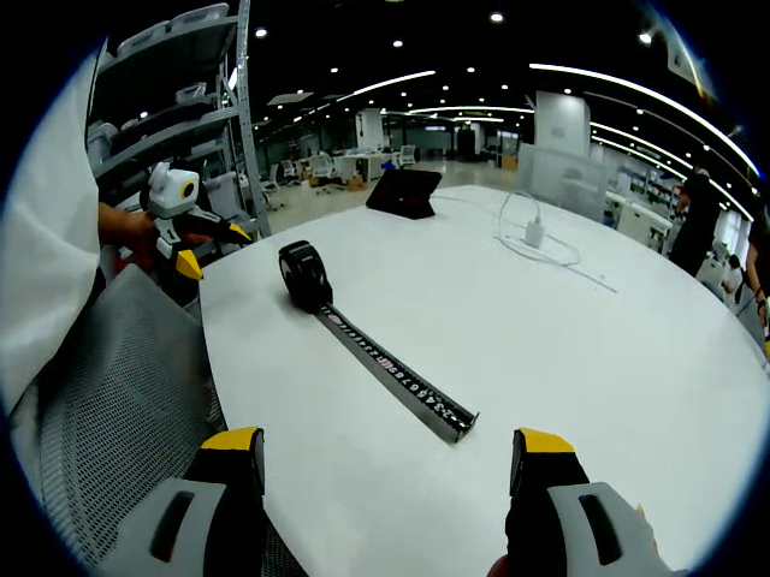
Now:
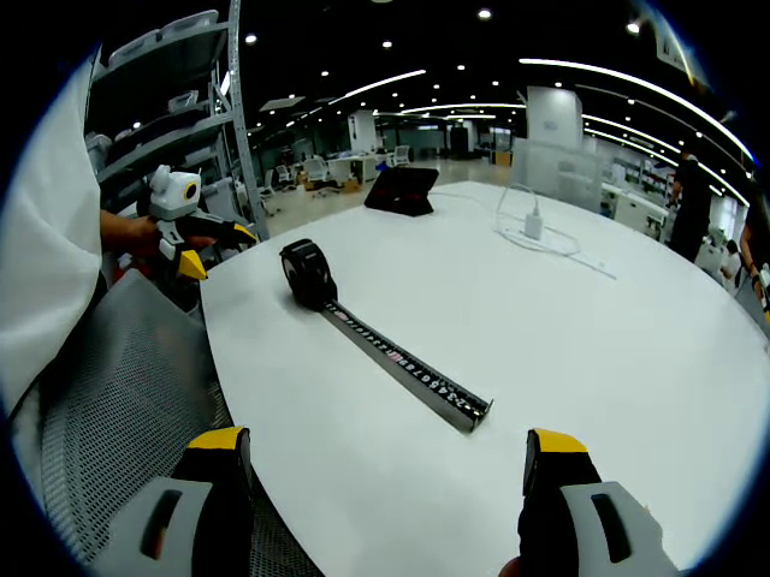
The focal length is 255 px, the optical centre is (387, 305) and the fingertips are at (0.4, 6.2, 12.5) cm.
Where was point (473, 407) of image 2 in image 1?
[459, 419]
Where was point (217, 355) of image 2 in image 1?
[212, 352]
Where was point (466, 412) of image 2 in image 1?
[451, 424]
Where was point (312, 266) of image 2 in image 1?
[308, 268]
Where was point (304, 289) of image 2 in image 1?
[300, 291]
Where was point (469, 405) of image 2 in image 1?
[455, 417]
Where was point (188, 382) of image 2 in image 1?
[183, 380]
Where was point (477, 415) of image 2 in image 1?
[462, 427]
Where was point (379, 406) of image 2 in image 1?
[368, 412]
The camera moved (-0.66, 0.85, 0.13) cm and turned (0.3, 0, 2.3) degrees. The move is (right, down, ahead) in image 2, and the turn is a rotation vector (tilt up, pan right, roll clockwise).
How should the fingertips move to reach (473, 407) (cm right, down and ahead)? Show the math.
Same point in image 1: (459, 419)
Lens distortion: small
Corrected for the turn = (459, 419) rotated by (-0.3, 0, -2.3) degrees = (464, 418)
Disparity in y = 418 − 407 = 11 px
Pixels from centre = 418 − 305 = 113 px
Depth = (focal length × move down − pixels from centre × move ahead) ÷ disparity = (255 × 0.85 − 113 × 0.13) ÷ 11 = (216.75 − 14.69) ÷ 11 = 202.06 ÷ 11 = 18.4 cm
Right of the camera ≈ 6.9 cm
Down from the camera ≈ 8.2 cm
Offset = (right, down, depth) − fingertips = (6.9, 8.2, 18.4) − (0.4, 6.2, 12.5) = (6.5, 2.0, 5.9) cm
Between the fingers? no
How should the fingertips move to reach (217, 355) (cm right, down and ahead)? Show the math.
Same point in image 1: (212, 352)
Lens distortion: too large to triangulate
Depth by eye ≈ 25.5 cm
Right of the camera ≈ -20.7 cm
Down from the camera ≈ 6.0 cm
Offset = (right, down, depth) − fingertips = (-20.7, 6.0, 25.5) − (0.4, 6.2, 12.5) = (-21.1, -0.2, 13.0) cm
Between the fingers? no
